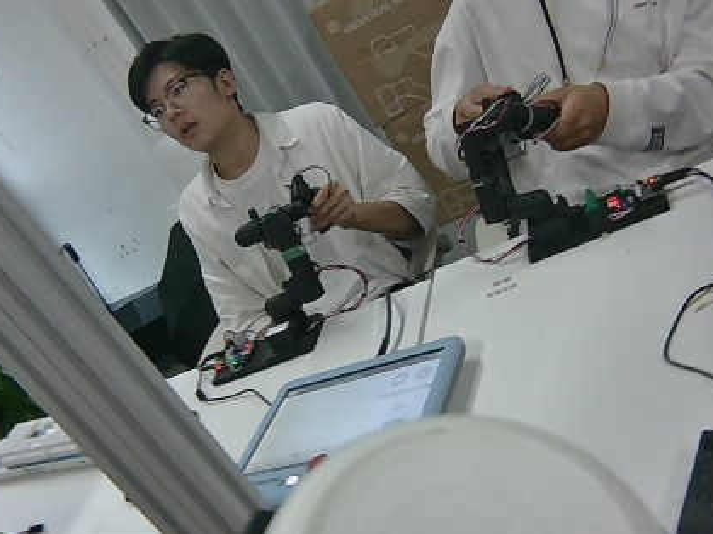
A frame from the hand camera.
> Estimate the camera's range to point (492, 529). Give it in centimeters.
~12.0 centimeters
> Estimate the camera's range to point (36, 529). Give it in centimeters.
~122.3 centimeters
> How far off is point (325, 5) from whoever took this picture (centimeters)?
~279.2 centimeters
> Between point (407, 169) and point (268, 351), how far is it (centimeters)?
~56.5 centimeters
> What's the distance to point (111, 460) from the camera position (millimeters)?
~478 millimeters
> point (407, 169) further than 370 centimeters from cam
no
